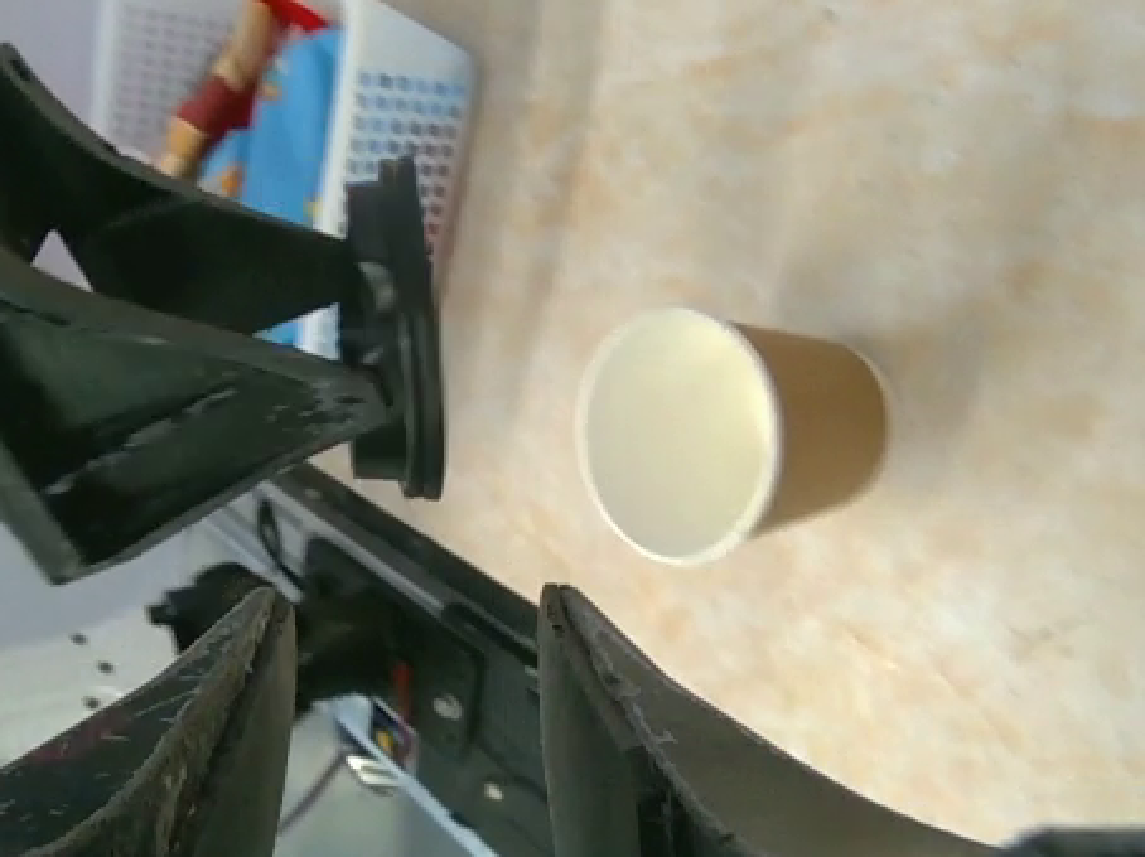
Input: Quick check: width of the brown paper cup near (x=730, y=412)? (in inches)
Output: 4.3 inches
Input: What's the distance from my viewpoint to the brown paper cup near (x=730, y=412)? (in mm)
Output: 384 millimetres
